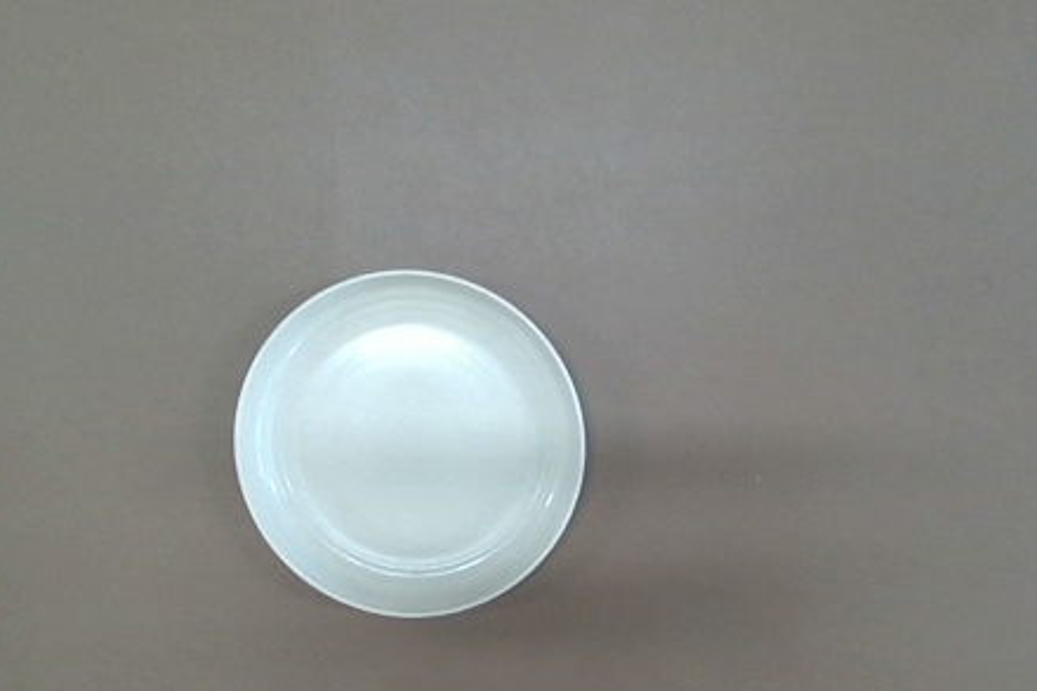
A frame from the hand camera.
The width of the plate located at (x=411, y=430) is 19.7 cm.
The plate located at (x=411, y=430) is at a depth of 53.2 cm.
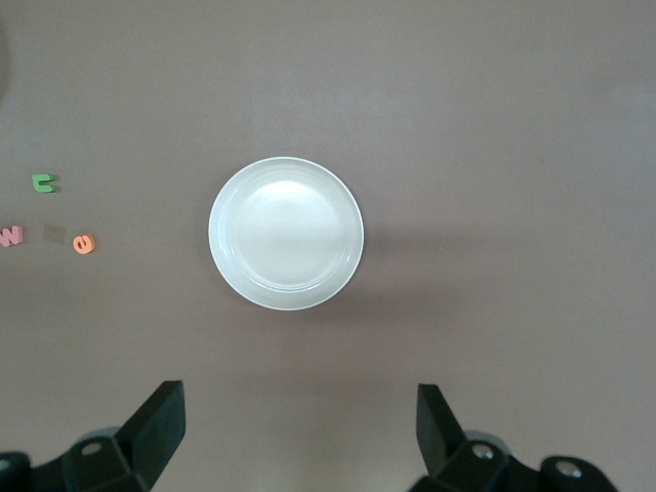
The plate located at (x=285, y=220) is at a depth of 52.1 cm.
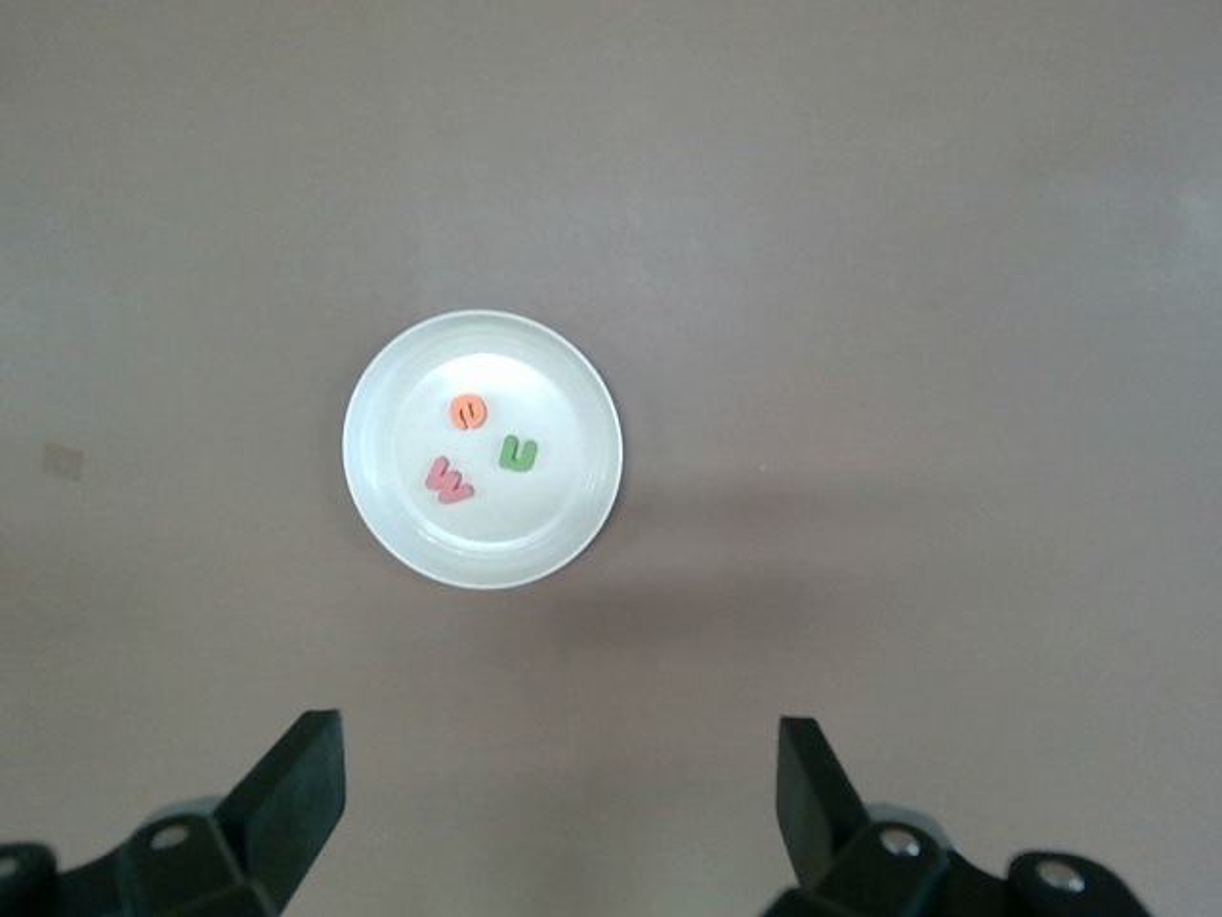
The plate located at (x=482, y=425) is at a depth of 53.9 cm.
